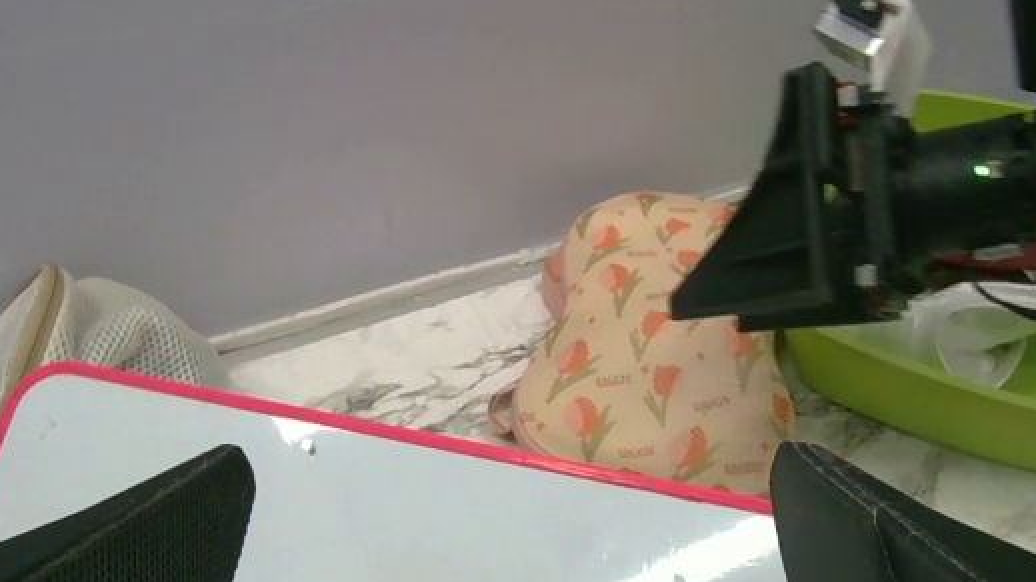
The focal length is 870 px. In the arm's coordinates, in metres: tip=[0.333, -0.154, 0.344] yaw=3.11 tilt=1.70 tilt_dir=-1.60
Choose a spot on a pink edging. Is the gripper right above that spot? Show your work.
Pink edging: at (441, 443)
Spot straight below the gripper: below the picture
Offset right in the picture ≈ -0.037 m
Offset up in the picture ≈ 0.138 m
Picture right, in the arm's axes = (cos(yaw), sin(yaw)) = (cos(3.11), sin(3.11)) = (-1.000, 0.032)
Picture up, in the arm's axes = (-sin(yaw), cos(yaw)) = (-0.032, -1.000)
Move = offset right × picture right + offset up × picture up = -0.037 × (-1.000, 0.032) + 0.138 × (-0.032, -1.000) = (0.033, -0.139) m
New position = tip + move = (0.333, -0.154) + (0.033, -0.139) = (0.366, -0.293) m
Length of the move = √(0.033² + (-0.139)²) = 0.143 m
Lined up (within 0.02 m)? 0.143 ≥ 0.02, so no
